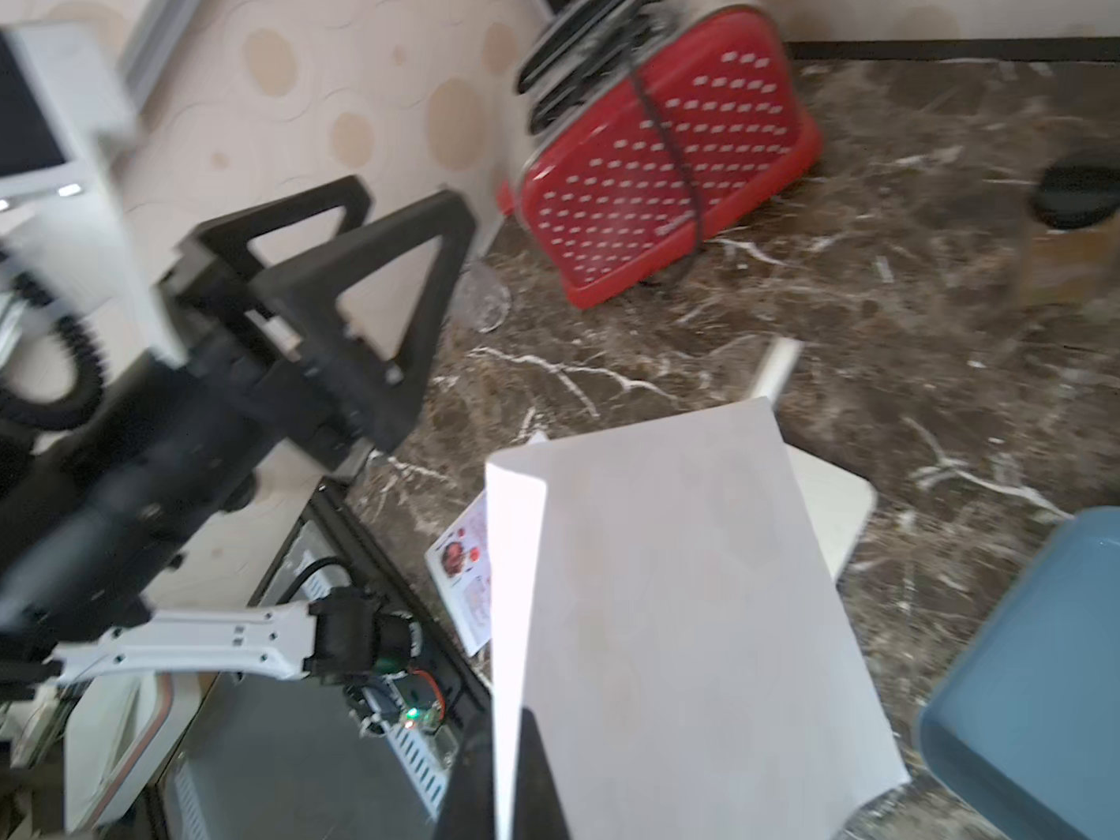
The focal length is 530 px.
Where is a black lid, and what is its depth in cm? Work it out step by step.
Position in the image: (1078, 196)
Edges: (1076, 228), (1084, 164)
Size in pixels = √((1084 - 1076)² + (228 - 164)²) = 64 px
True size ≈ 3.5 cm
Distance = focal length · true size / size in pixels = 530 · 3.5 / 64 = 29.0 cm
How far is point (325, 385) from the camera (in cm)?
17.6
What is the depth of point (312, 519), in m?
0.82
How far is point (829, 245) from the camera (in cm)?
48.8
